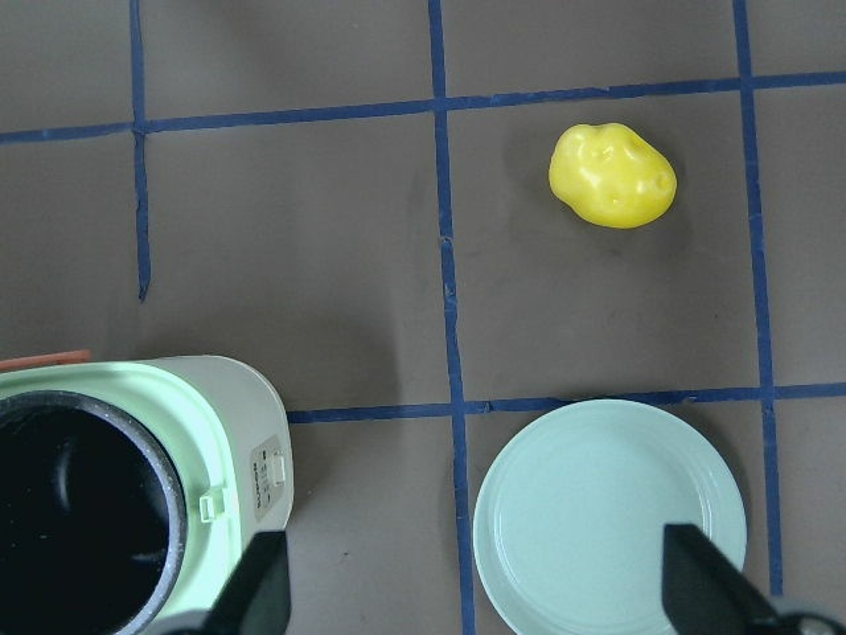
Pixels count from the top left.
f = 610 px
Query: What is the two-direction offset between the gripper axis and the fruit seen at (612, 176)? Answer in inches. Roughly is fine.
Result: Right by 5 in; up by 5 in
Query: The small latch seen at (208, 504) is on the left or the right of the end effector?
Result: Left
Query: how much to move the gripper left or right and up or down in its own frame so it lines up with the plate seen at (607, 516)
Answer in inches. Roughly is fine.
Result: Right by 5 in; down by 5 in
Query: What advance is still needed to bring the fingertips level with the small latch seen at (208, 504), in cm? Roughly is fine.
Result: ~15 cm
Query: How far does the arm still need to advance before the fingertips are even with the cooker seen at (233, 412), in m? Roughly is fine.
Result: ~0.19 m
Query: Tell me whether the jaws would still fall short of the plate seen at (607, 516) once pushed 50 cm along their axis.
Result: No
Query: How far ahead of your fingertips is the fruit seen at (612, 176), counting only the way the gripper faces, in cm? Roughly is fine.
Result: ~28 cm
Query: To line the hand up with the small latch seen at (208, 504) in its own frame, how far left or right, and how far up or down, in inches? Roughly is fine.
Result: Left by 5 in; down by 2 in
